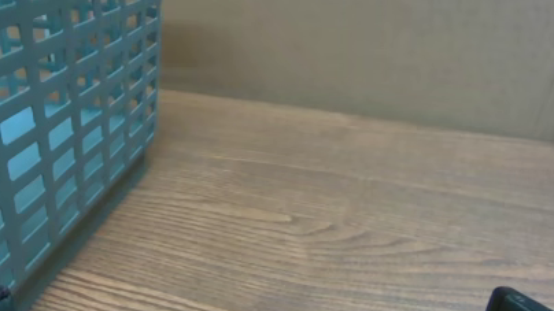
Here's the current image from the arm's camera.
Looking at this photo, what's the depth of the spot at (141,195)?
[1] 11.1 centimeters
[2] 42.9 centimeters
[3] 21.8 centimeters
2
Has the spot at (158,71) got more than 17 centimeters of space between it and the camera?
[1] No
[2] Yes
2
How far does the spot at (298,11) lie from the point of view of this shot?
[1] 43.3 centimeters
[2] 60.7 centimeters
2
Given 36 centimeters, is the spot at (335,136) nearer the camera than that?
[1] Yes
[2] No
2
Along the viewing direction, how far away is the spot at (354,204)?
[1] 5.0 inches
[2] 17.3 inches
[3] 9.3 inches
2
